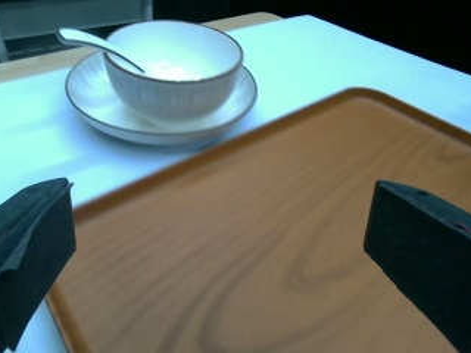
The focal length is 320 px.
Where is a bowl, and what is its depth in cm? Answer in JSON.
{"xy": [187, 55], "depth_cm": 30.5}
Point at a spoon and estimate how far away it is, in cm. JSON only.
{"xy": [72, 37], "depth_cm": 22.7}
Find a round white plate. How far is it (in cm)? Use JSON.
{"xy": [91, 96], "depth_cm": 31.5}
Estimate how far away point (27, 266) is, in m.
0.069
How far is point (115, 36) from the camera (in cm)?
27.3
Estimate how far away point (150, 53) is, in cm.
30.0
